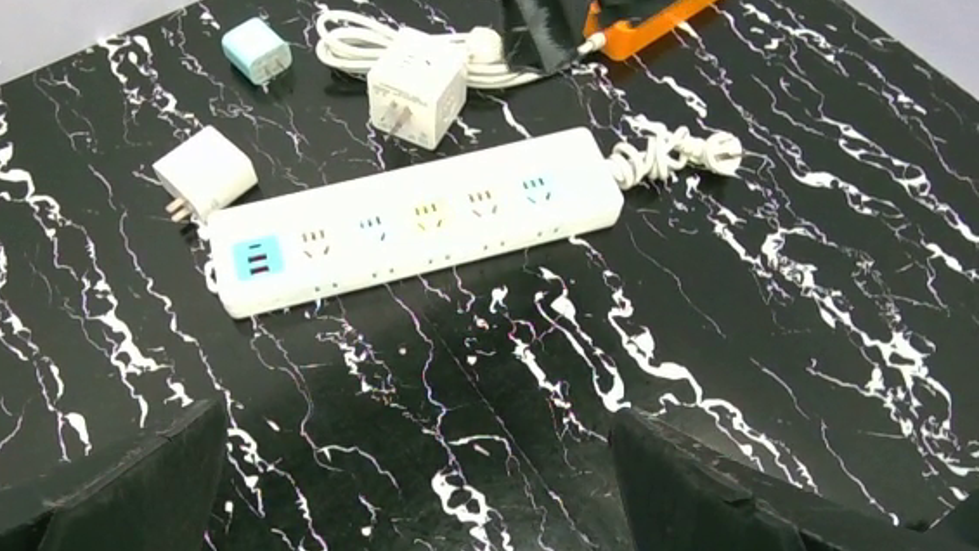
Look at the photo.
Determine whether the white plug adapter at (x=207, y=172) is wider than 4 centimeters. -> yes
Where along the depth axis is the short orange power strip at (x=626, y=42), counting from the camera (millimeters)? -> Depth: 582 millimeters.
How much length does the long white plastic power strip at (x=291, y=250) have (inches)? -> Estimated 11.6 inches.
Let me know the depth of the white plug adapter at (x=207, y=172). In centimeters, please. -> It's about 50.8 centimeters away.
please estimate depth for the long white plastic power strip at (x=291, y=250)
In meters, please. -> 0.480 meters or so.
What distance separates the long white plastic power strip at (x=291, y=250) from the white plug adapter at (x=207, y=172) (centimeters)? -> Best guess: 9.8 centimeters.
